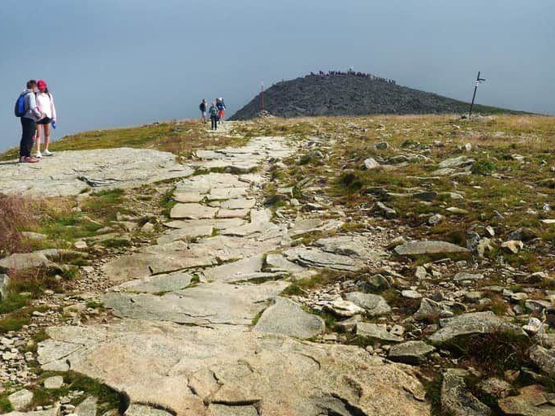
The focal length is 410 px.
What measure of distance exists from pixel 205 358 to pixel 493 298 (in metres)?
4.72

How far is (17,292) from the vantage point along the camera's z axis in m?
7.74

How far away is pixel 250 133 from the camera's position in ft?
101

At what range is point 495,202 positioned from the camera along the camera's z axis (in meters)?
11.0

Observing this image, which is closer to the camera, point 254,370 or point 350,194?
point 254,370

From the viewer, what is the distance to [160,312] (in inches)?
289

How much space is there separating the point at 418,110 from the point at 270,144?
5165 cm

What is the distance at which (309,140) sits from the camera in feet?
84.9

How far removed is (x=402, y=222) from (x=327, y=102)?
203 ft

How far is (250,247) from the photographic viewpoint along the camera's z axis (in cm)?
1069

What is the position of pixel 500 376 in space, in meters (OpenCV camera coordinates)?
(2.76, 2.08, 5.07)

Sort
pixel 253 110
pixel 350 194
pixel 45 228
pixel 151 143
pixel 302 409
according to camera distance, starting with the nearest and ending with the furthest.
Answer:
pixel 302 409 < pixel 45 228 < pixel 350 194 < pixel 151 143 < pixel 253 110

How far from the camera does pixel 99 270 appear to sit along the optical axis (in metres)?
9.18

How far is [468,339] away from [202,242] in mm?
7023

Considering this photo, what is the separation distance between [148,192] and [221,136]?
14.0 m

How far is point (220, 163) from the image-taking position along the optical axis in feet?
63.8

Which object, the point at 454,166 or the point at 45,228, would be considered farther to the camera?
the point at 454,166

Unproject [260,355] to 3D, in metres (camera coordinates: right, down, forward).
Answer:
(-0.24, 2.06, 5.80)

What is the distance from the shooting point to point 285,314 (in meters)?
7.13

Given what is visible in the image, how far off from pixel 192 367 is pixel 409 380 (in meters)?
2.81

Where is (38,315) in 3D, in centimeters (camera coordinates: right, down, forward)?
(-408, 184, 711)

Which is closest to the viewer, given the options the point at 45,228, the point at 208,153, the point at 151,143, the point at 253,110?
the point at 45,228

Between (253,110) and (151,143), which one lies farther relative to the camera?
(253,110)
